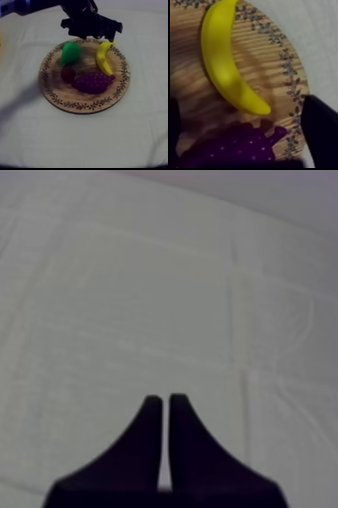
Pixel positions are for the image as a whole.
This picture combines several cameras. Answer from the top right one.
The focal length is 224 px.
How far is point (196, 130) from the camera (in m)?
0.28
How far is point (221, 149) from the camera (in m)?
0.24
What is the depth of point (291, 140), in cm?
29.6
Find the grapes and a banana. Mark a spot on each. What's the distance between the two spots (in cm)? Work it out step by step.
Grapes: pixel (238, 151), depth ≈ 23.9 cm
Banana: pixel (220, 51), depth ≈ 24.9 cm
Offset in the image plane ≈ 11.4 cm
Depth offset = 24.9 - 23.9 = 1.0 cm
Total distance = sqrt(offset in the image plane^2 + depth offset^2) = sqrt(11.4^2 + 1.0^2) = 11.4 cm
